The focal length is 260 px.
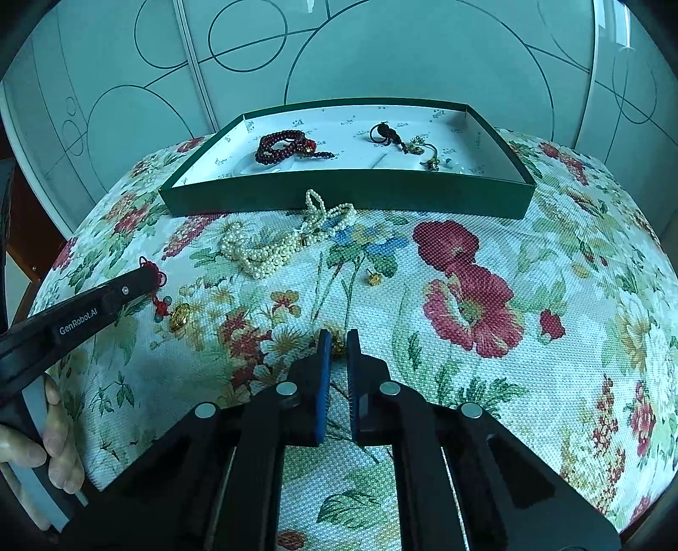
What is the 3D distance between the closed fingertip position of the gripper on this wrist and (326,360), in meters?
0.03

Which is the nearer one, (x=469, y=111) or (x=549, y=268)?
(x=549, y=268)

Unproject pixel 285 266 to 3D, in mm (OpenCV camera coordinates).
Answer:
(-35, -5, 168)

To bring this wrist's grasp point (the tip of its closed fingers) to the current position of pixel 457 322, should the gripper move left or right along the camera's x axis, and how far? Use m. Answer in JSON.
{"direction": "right", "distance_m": 0.063}

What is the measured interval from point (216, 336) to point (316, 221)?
0.341 ft

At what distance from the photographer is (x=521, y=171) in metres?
0.17

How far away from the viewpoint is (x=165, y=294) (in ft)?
0.54

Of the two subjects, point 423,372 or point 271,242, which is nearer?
point 423,372

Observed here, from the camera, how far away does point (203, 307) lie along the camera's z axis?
15.5cm

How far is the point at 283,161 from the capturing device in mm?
238

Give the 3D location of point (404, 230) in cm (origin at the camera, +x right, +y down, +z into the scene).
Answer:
(4.5, -3.0, 17.7)

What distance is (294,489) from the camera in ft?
0.28

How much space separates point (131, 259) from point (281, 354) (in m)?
0.20

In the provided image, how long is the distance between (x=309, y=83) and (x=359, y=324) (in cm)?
40.5

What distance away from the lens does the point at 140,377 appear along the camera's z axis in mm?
123

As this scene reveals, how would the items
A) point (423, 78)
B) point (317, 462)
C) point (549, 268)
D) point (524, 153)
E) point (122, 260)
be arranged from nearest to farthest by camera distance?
point (317, 462), point (549, 268), point (122, 260), point (524, 153), point (423, 78)

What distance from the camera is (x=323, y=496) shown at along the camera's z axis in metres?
0.08

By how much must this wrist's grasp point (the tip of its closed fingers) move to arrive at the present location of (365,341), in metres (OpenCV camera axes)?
(0.012, -0.002, 0.001)

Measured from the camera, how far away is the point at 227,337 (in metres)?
0.14

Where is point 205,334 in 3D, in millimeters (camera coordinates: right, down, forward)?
(-82, 37, 142)

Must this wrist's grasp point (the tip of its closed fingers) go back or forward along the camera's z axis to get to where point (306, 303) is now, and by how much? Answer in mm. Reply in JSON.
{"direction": "forward", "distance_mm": 20}

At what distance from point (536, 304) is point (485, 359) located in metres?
0.06

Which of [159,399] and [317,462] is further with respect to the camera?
[159,399]

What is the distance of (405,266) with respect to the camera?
158mm

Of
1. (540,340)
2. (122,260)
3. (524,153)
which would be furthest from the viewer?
(524,153)

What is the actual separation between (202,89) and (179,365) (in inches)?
19.30

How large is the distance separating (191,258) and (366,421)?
18.1cm
